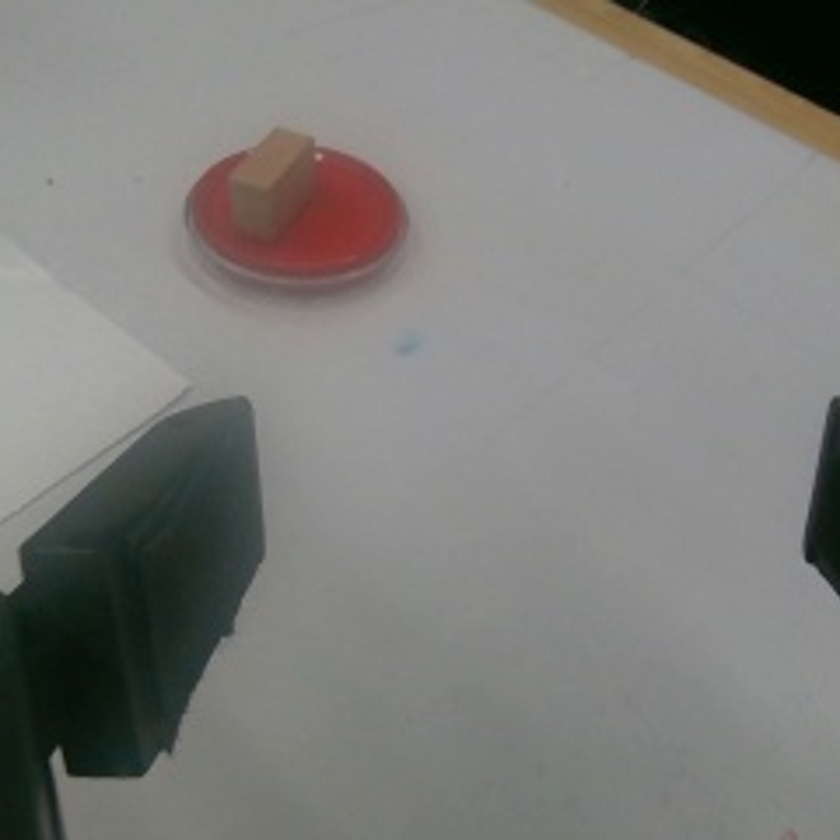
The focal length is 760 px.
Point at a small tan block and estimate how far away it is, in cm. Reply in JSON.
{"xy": [271, 180], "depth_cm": 24.8}
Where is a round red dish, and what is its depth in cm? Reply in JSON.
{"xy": [337, 239], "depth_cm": 27.0}
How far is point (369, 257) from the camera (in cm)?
26.8
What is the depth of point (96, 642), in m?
0.064
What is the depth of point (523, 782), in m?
0.180
